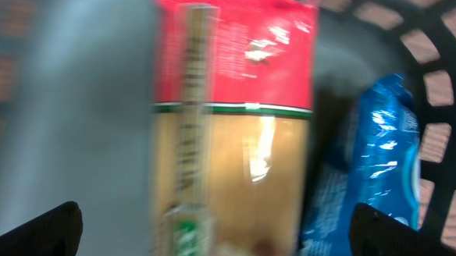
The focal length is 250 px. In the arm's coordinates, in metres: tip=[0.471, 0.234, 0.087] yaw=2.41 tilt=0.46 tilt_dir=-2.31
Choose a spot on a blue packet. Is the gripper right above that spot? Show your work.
Blue packet: pixel (369, 176)
Spot straight below the gripper: (209, 198)
Error right in the image ≈ 0.074 m
Error up in the image ≈ 0.012 m
Image right, in the arm's axes = (cos(yaw), sin(yaw)) = (cos(2.41), sin(2.41)) = (-0.744, 0.668)
Image up, in the arm's axes = (-sin(yaw), cos(yaw)) = (-0.668, -0.744)
Move = error right × image right + error up × image up = 0.074 × (-0.744, 0.668) + 0.012 × (-0.668, -0.744) = (-0.063, 0.041) m
Target = tip + move = (0.471, 0.234) + (-0.063, 0.041) = (0.408, 0.275) m
Length of the move = √((-0.063)² + 0.041²) = 0.075 m
Lined up (within 0.02 m)? 0.075 ≥ 0.02, so no
